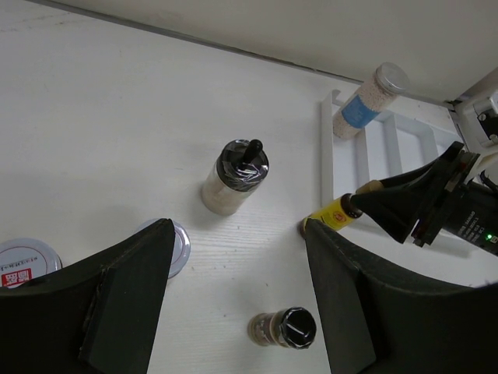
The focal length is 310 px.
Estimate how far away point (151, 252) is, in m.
0.115
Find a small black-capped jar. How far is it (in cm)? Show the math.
Location: (284, 329)
Endpoints: (281, 310), (281, 347)
Apparent size = 347 - 310 = 37 px
Physical size ≈ 3.9 cm
Depth = focal length * physical size / apparent size = 310 * 3.9 / 37 = 32.7 cm
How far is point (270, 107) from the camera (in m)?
0.572
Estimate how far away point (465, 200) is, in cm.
28.5
